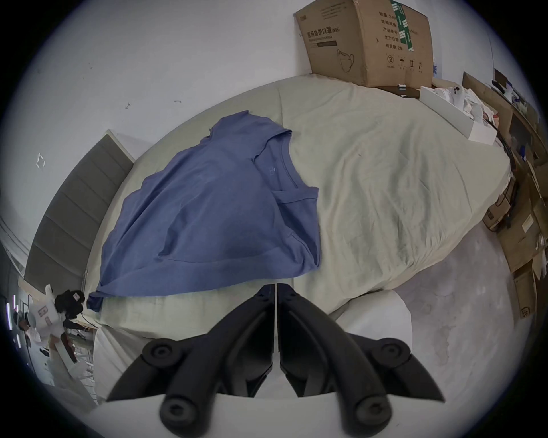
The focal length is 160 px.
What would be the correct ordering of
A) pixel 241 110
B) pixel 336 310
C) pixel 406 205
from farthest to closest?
pixel 241 110 → pixel 406 205 → pixel 336 310

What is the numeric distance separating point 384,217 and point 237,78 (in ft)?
3.728

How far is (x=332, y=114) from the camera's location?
0.347 m

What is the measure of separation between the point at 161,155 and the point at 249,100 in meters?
0.491

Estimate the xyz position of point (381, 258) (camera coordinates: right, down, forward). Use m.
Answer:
(0.123, 0.045, 0.156)

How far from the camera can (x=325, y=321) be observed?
0.063m

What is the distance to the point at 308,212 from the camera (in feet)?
0.666

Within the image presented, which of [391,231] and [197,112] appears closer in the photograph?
[391,231]

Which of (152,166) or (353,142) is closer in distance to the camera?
(353,142)

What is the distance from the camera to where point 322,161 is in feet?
0.850

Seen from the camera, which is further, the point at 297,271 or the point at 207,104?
the point at 207,104

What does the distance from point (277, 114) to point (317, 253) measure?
1.418 ft

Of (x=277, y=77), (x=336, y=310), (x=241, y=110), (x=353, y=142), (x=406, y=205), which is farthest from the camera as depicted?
(x=277, y=77)

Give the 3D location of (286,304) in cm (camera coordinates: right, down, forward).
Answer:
(0.7, 4.6, 7.9)

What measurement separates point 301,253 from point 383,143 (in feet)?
0.880

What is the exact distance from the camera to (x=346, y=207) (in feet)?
0.663

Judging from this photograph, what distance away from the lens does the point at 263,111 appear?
476 mm

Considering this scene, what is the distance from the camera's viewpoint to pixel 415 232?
154 mm

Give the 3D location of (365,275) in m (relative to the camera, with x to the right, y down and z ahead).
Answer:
(0.099, 0.061, 0.152)

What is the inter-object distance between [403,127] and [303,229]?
0.361m

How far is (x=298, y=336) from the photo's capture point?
0.066 m

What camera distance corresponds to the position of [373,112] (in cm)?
31.7

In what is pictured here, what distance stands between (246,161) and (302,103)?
0.336 meters
